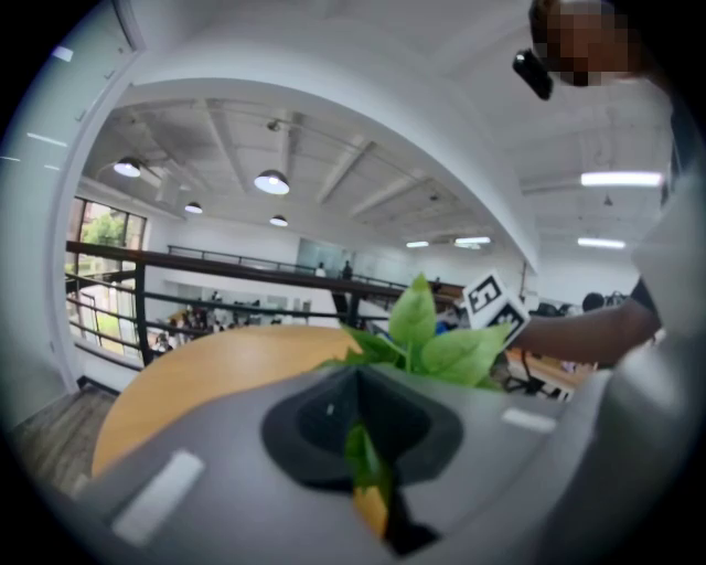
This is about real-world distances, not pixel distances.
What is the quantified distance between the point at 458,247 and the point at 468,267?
94.3 cm

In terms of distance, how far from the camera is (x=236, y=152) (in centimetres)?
296.6

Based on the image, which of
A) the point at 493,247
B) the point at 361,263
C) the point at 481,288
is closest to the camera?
the point at 481,288

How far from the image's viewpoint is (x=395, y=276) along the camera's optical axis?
801.1 centimetres

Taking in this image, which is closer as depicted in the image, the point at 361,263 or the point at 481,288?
the point at 481,288

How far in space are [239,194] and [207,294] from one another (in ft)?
15.877

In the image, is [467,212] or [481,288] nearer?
[481,288]

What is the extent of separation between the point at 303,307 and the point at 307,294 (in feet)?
3.065

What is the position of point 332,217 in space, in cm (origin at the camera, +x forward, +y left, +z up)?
(649.5, 86.2, 263.6)

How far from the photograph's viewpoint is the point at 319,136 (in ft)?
8.720

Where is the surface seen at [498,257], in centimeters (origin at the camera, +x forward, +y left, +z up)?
(470.3, -503.3, 86.6)

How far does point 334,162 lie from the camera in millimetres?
3567

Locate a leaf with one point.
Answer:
[365,461]

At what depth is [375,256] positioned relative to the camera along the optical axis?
7.459m

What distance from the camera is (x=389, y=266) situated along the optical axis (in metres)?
7.812

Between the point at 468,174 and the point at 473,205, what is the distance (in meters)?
0.426

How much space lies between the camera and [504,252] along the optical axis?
14.808 feet

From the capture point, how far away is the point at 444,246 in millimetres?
6597
